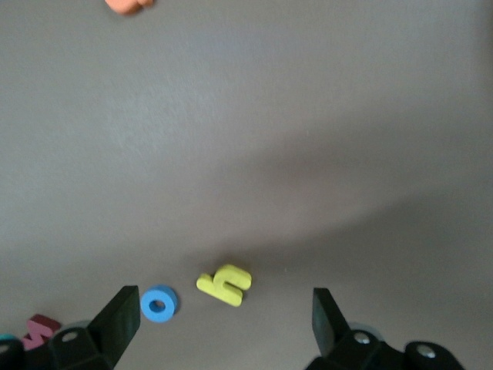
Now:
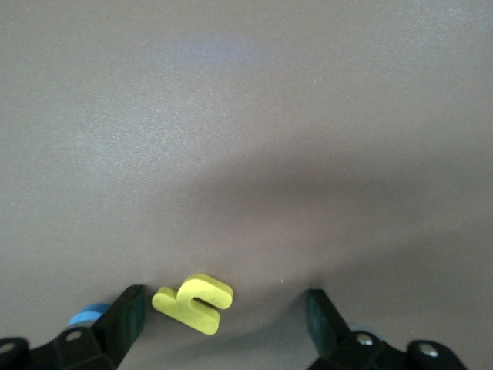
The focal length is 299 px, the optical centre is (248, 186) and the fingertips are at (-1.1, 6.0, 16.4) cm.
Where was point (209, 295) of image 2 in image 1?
[235, 279]
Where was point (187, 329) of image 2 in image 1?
[221, 303]
